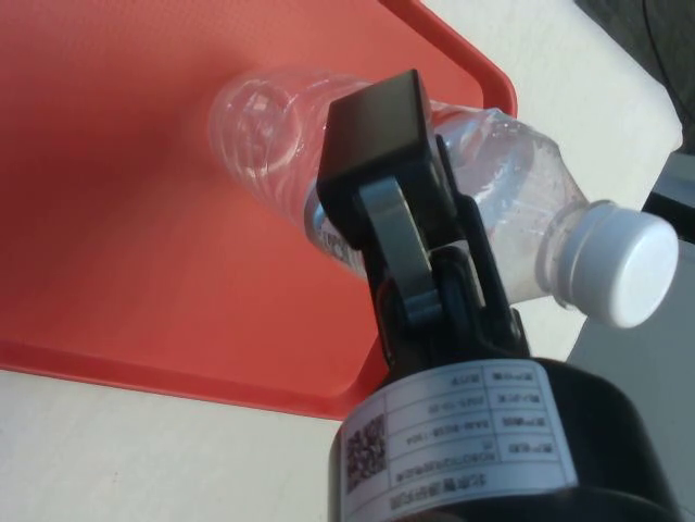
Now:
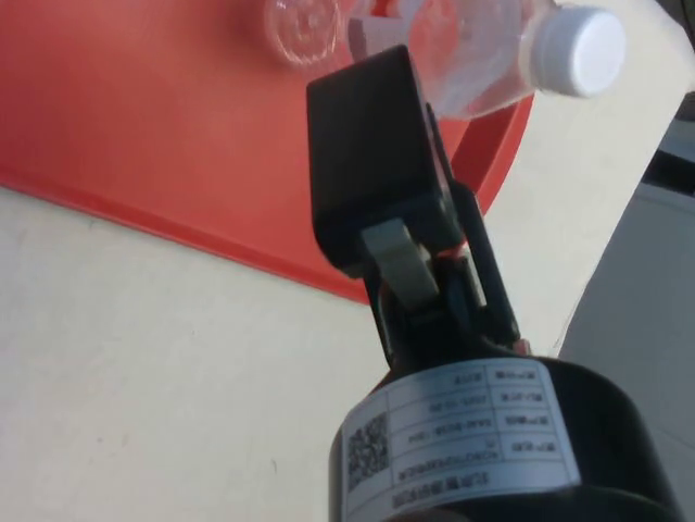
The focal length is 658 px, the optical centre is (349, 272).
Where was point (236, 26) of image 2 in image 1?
[171, 140]
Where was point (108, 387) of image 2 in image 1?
out of view
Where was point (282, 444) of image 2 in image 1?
out of view
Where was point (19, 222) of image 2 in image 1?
out of view
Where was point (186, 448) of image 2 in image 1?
out of view
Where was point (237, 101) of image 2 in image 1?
[174, 223]
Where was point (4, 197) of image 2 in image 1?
out of view
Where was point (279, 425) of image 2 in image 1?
out of view
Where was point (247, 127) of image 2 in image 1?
[186, 251]
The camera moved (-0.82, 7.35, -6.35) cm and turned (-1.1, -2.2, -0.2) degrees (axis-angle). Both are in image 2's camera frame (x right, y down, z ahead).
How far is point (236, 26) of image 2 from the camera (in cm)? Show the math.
Same point in image 1: (171, 140)
Lens distortion: small
With the camera's turn undone = (171, 140) rotated by (1.1, 2.2, 0.2) degrees = (198, 128)
Shift in y = 128 - 26 = 102 px
Pixels from centre = 128 - 272 = -144 px
Depth = (focal length · move down - pixels from centre · move ahead) / shift = (658 · 7.35 - (-144) · (-6.35)) / 102 = (4836.3 - 914.4) / 102 = 3921.9 / 102 = 38.5 cm
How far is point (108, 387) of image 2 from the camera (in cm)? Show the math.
Same point in image 1: out of view, so can't triangulate
Estimated depth ≈ 43.5 cm
